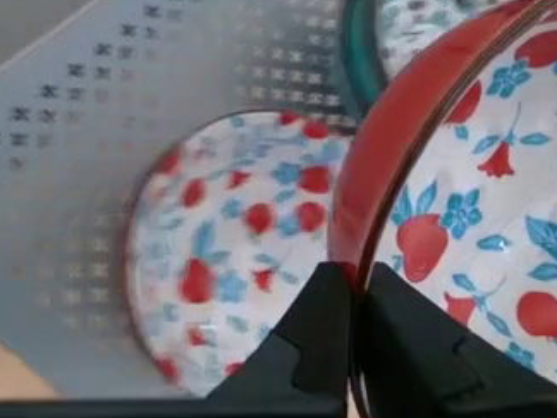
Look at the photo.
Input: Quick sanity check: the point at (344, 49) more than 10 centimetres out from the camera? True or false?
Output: true
